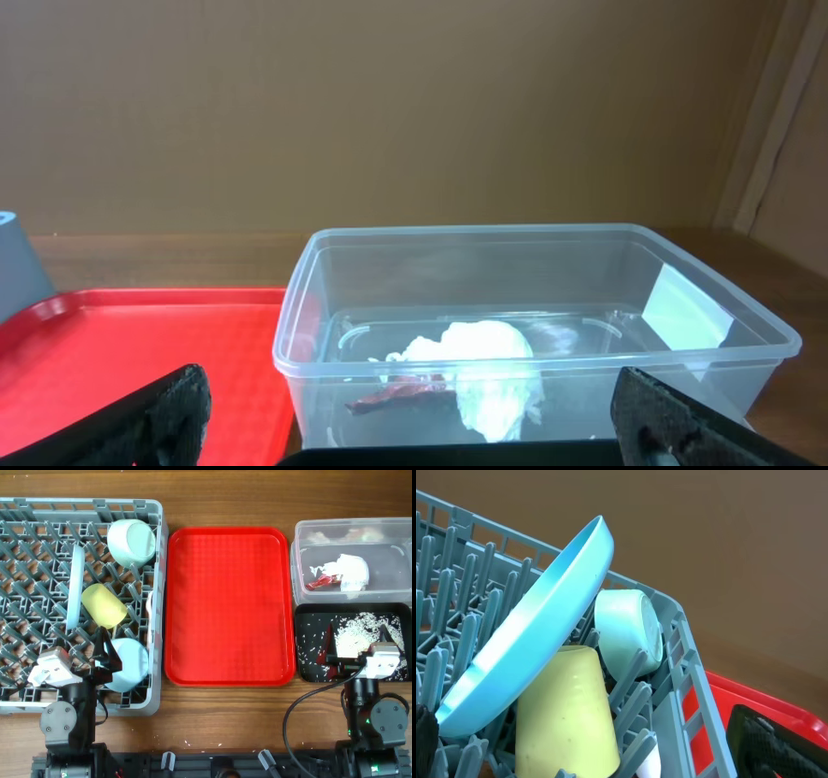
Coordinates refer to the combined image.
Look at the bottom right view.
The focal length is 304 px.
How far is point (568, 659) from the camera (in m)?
0.216
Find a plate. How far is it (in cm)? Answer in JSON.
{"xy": [536, 632], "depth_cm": 16.7}
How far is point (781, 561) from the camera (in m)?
0.566
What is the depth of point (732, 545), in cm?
56.5
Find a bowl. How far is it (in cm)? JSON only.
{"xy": [629, 627], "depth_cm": 32.2}
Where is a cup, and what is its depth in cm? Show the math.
Position in the image: (563, 715)
Endpoints: (516, 713), (610, 713)
Size in pixels = 610 - 516 = 94 px
Real size ≈ 6.8 cm
Depth = focal length · real size / size in pixels = 304 · 6.8 / 94 = 22.0 cm
